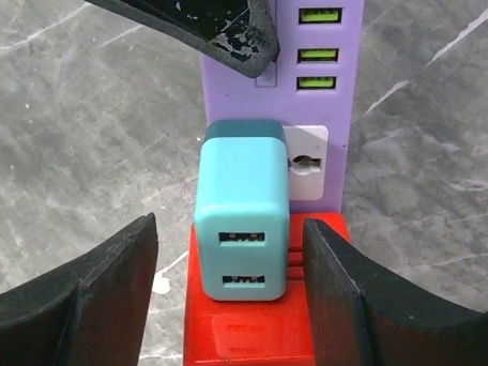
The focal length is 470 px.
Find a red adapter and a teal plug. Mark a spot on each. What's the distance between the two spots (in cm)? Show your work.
Red adapter: pixel (258, 344), depth ≈ 13.2 cm
Teal plug: pixel (240, 209), depth ≈ 12.8 cm
Gap across the image ≈ 3.9 cm
Depth gap = 13.2 − 12.8 = 0.4 cm
Total distance = √(gap across the image² + depth gap²) = √(3.9² + 0.4²) = 3.9 cm
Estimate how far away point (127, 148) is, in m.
0.297
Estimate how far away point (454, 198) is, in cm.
23.8
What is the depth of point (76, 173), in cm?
30.9
